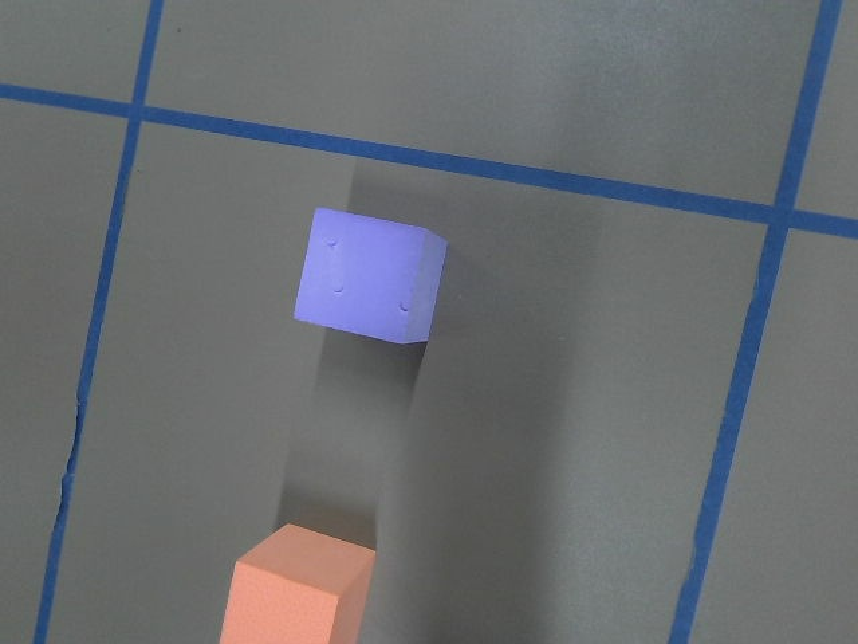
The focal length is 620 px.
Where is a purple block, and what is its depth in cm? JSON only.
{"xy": [370, 275], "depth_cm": 31.7}
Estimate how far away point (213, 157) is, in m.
0.404
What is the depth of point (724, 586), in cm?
33.9
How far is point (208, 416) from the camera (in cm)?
40.7
